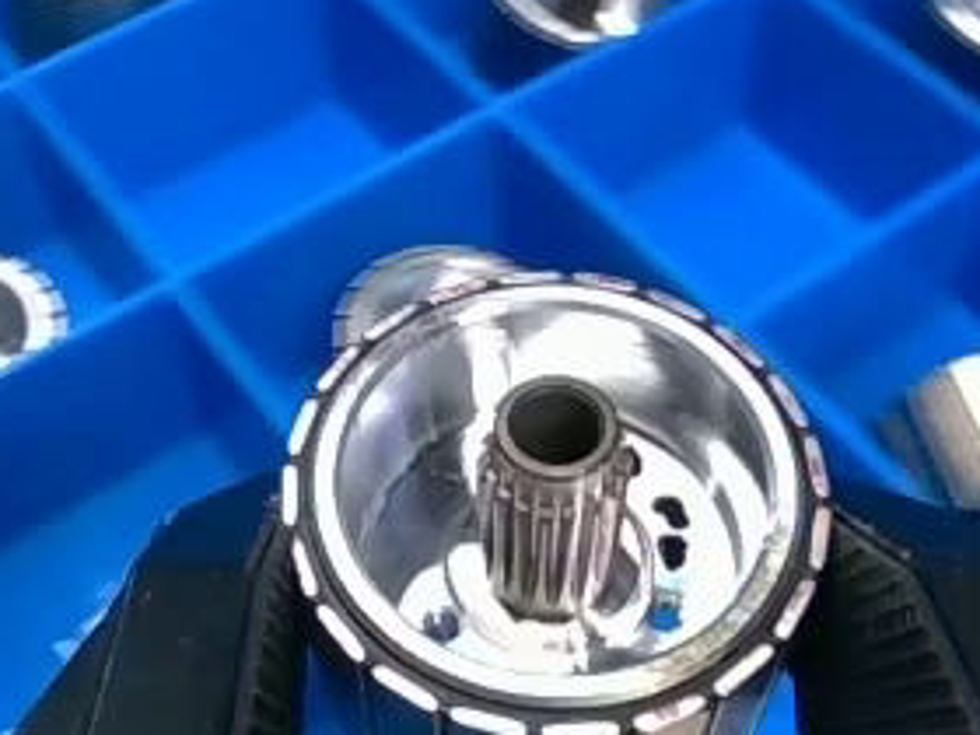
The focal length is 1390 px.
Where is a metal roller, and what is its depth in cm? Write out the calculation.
Position in the image: (547, 512)
Edges: (316, 628), (825, 475)
Apparent size = sqrt((825 - 316)^2 + (628 - 475)^2) = 531 px
Physical size ≈ 3.4 cm
Depth = focal length * physical size / apparent size = 1390 * 3.4 / 531 = 8.9 cm
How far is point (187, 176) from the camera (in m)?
0.234
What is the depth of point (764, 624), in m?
0.083
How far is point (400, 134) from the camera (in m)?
0.231
